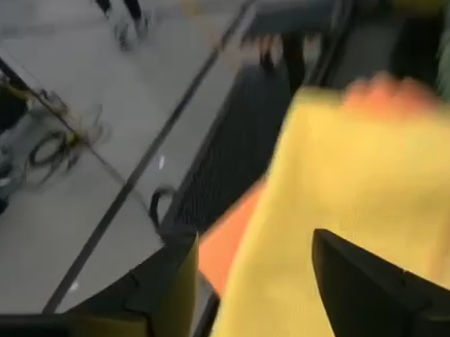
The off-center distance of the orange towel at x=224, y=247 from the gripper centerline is 1.2 centimeters to the left.
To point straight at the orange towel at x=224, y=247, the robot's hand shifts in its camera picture down.
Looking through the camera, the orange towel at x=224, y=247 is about 22.5 centimeters away.
